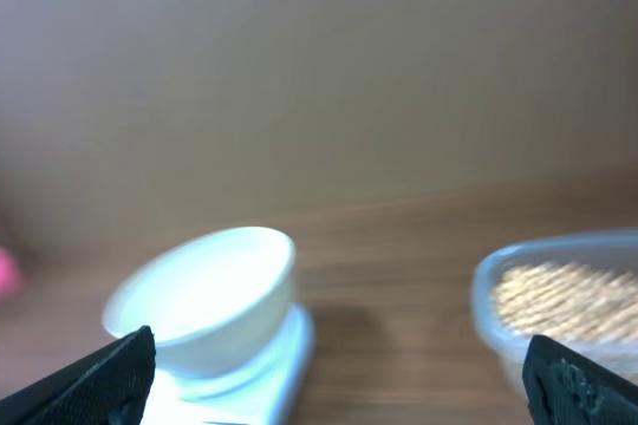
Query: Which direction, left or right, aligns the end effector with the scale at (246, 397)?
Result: left
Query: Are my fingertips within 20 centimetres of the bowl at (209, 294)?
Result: no
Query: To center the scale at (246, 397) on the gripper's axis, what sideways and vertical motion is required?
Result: left: 0.078 metres / down: 0.195 metres
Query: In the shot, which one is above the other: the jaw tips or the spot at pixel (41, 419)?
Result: the jaw tips
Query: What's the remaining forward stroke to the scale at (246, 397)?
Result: about 0.147 metres
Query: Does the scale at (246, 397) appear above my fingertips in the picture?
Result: no
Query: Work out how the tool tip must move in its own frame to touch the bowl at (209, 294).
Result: left: 0.146 metres / down: 0.186 metres / forward: 0.271 metres
